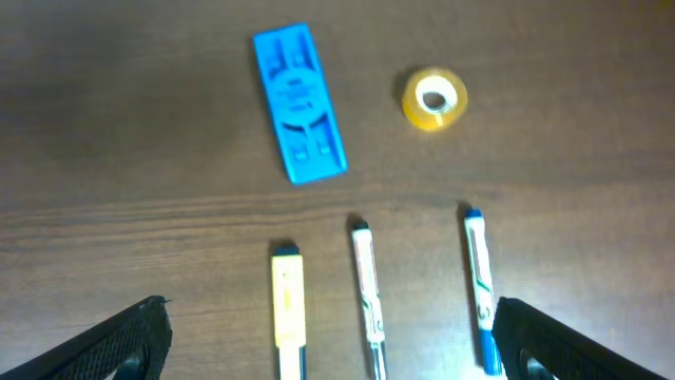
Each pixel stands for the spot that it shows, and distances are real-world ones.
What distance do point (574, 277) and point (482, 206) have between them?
102 millimetres

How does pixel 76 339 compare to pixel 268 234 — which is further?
pixel 268 234

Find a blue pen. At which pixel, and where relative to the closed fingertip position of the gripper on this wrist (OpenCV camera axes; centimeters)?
[478,281], offset (12.4, 4.5, 20.0)

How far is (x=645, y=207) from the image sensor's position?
31.5 centimetres

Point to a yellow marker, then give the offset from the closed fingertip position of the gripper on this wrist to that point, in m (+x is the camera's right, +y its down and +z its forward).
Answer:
(287, 305), offset (-0.040, 0.064, 0.195)

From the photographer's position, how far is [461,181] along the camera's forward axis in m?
0.320

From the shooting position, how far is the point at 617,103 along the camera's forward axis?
332 millimetres

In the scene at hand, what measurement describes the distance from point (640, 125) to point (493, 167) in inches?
6.02

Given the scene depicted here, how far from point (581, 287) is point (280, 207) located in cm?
28.1

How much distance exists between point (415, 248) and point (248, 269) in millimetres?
152

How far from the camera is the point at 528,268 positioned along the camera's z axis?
307 millimetres

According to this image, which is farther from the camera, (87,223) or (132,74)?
(132,74)

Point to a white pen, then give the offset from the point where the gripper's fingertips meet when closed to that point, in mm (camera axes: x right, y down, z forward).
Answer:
(365, 285), offset (27, 48, 198)

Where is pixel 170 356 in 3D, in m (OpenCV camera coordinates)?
(-0.143, 0.146, 0.296)

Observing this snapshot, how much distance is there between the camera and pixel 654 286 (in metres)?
0.304

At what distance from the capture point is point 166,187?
32.0cm

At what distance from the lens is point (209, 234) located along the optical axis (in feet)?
1.026

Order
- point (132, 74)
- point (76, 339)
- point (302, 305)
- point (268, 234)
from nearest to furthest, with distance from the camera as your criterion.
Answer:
point (76, 339) < point (302, 305) < point (268, 234) < point (132, 74)

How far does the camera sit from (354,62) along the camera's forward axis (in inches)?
13.39

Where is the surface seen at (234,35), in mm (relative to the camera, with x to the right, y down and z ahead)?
(-101, -156, 346)
